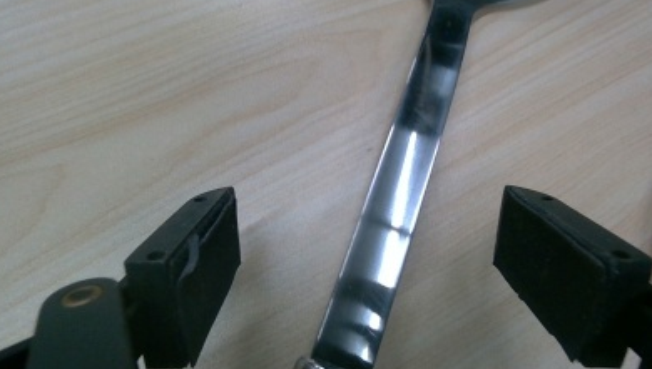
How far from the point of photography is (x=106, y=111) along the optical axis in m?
0.135

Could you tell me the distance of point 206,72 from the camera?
14.2cm

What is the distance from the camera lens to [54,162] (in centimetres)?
12.8

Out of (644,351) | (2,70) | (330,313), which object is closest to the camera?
(644,351)

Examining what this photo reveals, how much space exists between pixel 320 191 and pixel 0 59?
0.133m

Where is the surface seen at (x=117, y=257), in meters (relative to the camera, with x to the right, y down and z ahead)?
(-0.068, 0.024, 0.119)

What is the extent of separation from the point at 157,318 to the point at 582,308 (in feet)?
0.254

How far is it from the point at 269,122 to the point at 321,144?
0.021 metres

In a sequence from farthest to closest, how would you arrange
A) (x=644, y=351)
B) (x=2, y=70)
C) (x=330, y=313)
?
(x=2, y=70) → (x=330, y=313) → (x=644, y=351)

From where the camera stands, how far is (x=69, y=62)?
141 mm

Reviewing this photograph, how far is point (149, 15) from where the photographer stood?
15.0 centimetres

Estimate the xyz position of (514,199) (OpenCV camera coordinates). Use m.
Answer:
(0.046, 0.004, 0.088)

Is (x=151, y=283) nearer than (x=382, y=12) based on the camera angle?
Yes

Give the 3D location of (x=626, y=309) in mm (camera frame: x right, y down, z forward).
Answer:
(52, 22, 61)

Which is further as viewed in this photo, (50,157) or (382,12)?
(382,12)

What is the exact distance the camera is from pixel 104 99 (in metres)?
0.137

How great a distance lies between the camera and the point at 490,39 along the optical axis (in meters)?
0.153

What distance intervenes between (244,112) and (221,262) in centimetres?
6.9

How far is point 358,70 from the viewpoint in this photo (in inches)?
5.69

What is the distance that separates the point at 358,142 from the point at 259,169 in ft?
0.122

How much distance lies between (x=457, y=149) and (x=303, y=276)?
0.075m

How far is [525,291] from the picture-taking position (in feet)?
0.272
